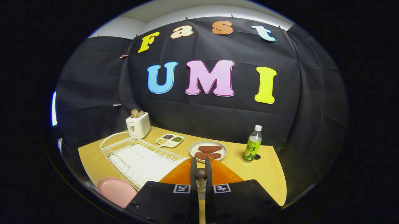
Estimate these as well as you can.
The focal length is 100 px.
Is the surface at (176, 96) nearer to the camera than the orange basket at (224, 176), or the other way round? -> the orange basket at (224, 176)
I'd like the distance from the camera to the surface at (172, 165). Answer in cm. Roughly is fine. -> 39cm
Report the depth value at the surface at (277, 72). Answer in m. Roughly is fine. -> 0.53m
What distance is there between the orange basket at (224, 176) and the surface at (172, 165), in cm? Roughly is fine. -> 39cm
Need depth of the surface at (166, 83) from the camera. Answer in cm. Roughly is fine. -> 75cm
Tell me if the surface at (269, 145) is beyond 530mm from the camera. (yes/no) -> yes
